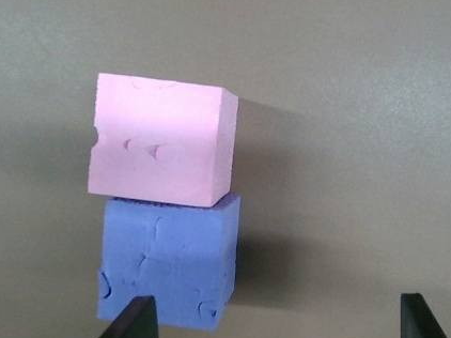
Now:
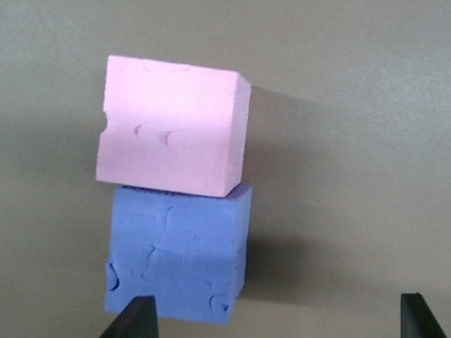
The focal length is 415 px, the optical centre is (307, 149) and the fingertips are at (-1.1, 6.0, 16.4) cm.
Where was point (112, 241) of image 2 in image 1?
[104, 250]
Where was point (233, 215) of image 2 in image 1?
[220, 224]
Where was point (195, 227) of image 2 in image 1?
[184, 236]
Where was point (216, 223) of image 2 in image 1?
[204, 232]
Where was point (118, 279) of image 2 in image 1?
[110, 287]
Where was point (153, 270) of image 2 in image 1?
[144, 278]
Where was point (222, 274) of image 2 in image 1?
[210, 281]
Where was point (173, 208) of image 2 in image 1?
[162, 218]
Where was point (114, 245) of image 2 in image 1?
[106, 254]
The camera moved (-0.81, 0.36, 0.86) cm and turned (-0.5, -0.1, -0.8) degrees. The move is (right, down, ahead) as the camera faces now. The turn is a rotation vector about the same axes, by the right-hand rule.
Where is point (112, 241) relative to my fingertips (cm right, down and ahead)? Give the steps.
Match in image 1: (104, 250)
Lens distortion: small
Corrected for the turn = (104, 250) rotated by (0.5, 0.1, 0.8) degrees = (104, 243)
Disparity in x = 104 - 112 = -8 px, too small to triangulate
Estimated depth: about 19.8 cm
Right of the camera = (x - centre x) * depth / focal length = (112 - 307) * 19.8 / 415 = -9.3 cm
Down from the camera = (y - centre y) * depth / focal length = (241 - 149) * 19.8 / 415 = 4.4 cm
From the fingertips = (right, down, depth) - fingertips = (-9.3, 4.4, 19.8) - (-1.1, 6.0, 16.4) = (-8.2, -1.6, 3.4) cm
Would closing now pinch that exact spot? no
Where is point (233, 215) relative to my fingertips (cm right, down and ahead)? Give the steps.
Match in image 1: (220, 224)
Lens distortion: small
Corrected for the turn = (220, 224) rotated by (0.5, 0.1, 0.8) degrees = (220, 219)
Disparity in x = 220 - 233 = -13 px
Pixels from centre = 220 - 307 = -87 px
Depth = (focal length * move right - pixels from centre * move ahead) / disparity = (415 * (-0.81) - (-87) * 0.86) / (-13) = (-336.15 - (-74.82)) / (-13) = -261.33 / (-13) = 20.1 cm
Right of the camera = (x - centre x) * depth / focal length = (233 - 307) * 20.1 / 415 = -3.6 cm
Down from the camera = (y - centre y) * depth / focal length = (215 - 149) * 20.1 / 415 = 3.2 cm
From the fingertips = (right, down, depth) - fingertips = (-3.6, 3.2, 20.1) - (-1.1, 6.0, 16.4) = (-2.5, -2.8, 3.7) cm
Would closing now pinch that exact spot? no
